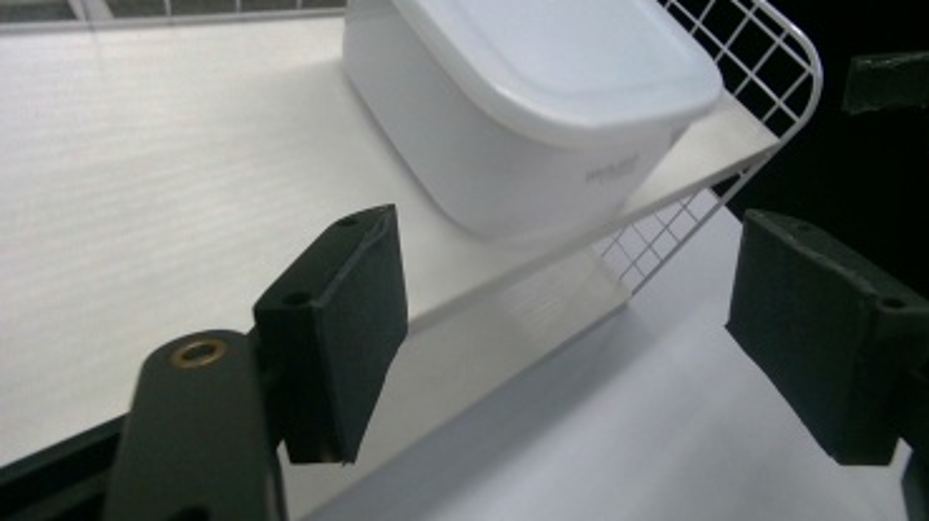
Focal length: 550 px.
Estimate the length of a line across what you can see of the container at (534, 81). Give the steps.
True span ≈ 13.4 cm
Opposite edges: (363, 98), (716, 98)
Apparent span = 716 - 363 = 353 px
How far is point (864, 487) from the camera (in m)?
0.483
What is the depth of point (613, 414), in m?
0.424
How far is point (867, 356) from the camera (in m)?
0.074
